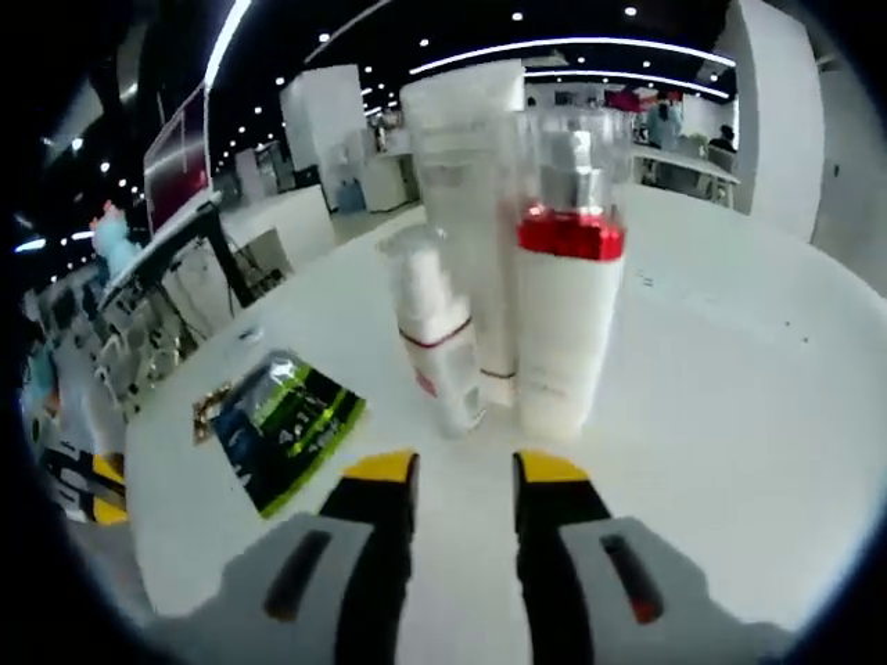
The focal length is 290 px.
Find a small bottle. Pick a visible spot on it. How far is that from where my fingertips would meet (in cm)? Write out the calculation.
Where the fingertips would meet: pixel (486, 443), depth ~ 12.8 cm
Small bottle: pixel (435, 326), depth ~ 11.8 cm
Forward = object depth - fingertip depth = 11.8 - 12.8 = -1.0 cm
Right of the fingertips ~ -2.2 cm
Down from the fingertips ~ -5.5 cm
Total distance = sqrt(forward**2 + right**2 + down**2) = sqrt((-1.0)**2 + (-2.2)**2 + (-5.5)**2) = 6.0 cm
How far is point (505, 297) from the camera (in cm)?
12.3
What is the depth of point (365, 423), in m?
0.186
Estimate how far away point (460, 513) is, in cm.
13.1
